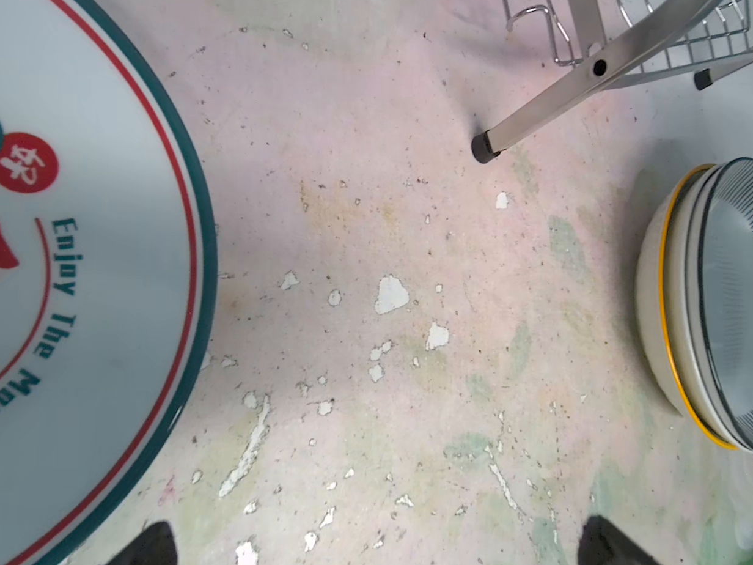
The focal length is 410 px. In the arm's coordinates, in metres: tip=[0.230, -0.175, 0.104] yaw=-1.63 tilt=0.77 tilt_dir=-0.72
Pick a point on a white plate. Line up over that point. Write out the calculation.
White plate: at (9, 230)
Going straight down, the gripper lands at: (267, 441)
Error right in the picture ≈ -0.086 m
Error up in the picture ≈ 0.072 m
Picture right, in the arm's axes = (cos(yaw), sin(yaw)) = (cos(-1.63), sin(-1.63)) = (-0.059, -0.998)
Picture up, in the arm's axes = (-sin(yaw), cos(yaw)) = (0.998, -0.059)
Move = error right × picture right + error up × picture up = -0.086 × (-0.059, -0.998) + 0.072 × (0.998, -0.059) = (0.077, 0.082) m
Goal = tip + move = (0.230, -0.175) + (0.077, 0.082) = (0.307, -0.093) m
Distance to move = √(0.077² + 0.082²) = 0.112 m
Already lined up (within 0.02 m)? 0.112 ≥ 0.02, so no
